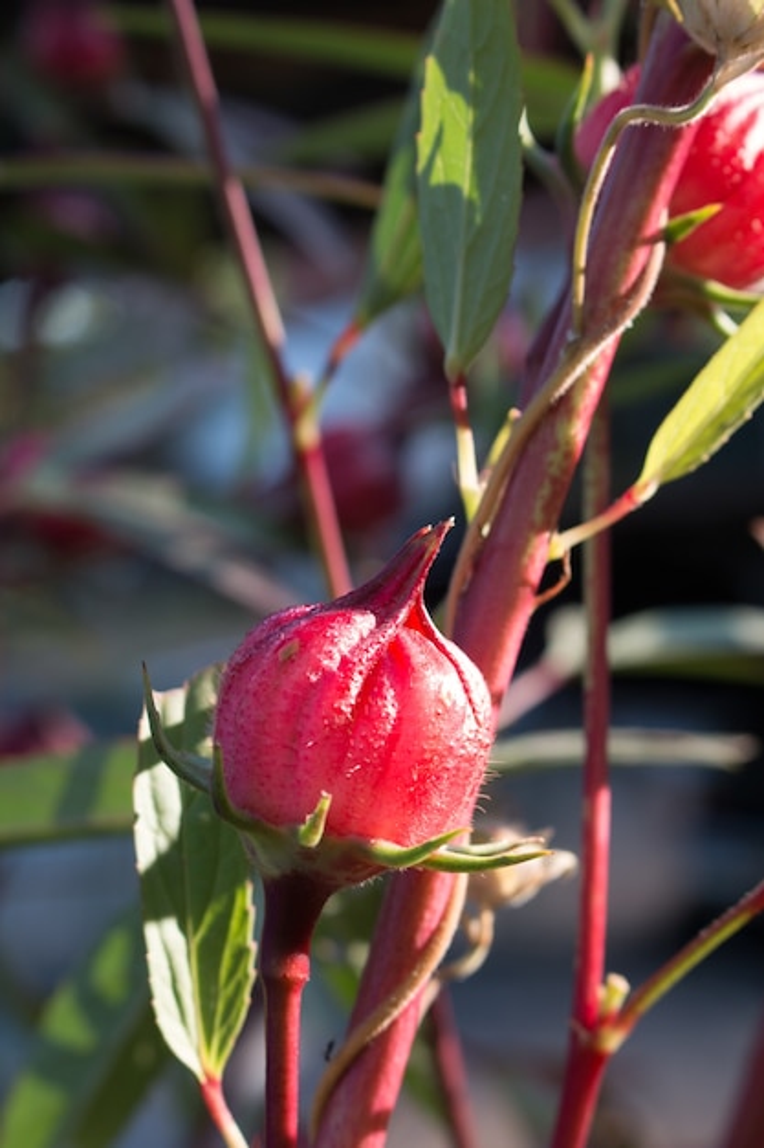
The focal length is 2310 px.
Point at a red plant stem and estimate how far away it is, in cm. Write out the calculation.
Location: (284, 994)
Edges: (277, 1145), (292, 873)
Size in pixels = √((292 - 277)² + (1145 - 873)²) = 272 px
Real size ≈ 3.0 cm
Distance = focal length · real size / size in pixels = 2310 · 3.0 / 272 = 25.5 cm
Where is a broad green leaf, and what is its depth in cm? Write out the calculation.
Location: (191, 895)
Edges: (176, 690), (206, 1079)
Size in pixels = √((206 - 176)² + (1079 - 690)²) = 390 px
Real size ≈ 4.8 cm
Distance = focal length · real size / size in pixels = 2310 · 4.8 / 390 = 28.4 cm
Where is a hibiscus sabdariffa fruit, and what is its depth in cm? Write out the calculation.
Location: (352, 728)
Edges: (283, 868), (444, 523)
Size in pixels = √((444 - 283)² + (868 - 523)²) = 381 px
Real size ≈ 4.1 cm
Distance = focal length · real size / size in pixels = 2310 · 4.1 / 381 = 24.9 cm
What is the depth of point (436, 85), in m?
0.300
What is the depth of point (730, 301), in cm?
28.7
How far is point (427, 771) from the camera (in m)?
0.246
